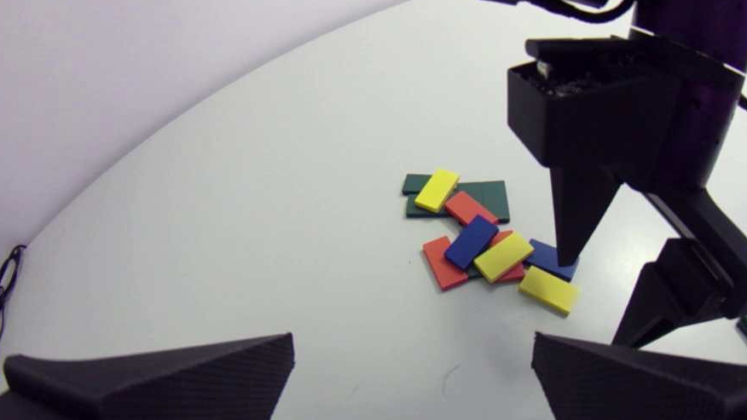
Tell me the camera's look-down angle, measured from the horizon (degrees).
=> ~49 deg
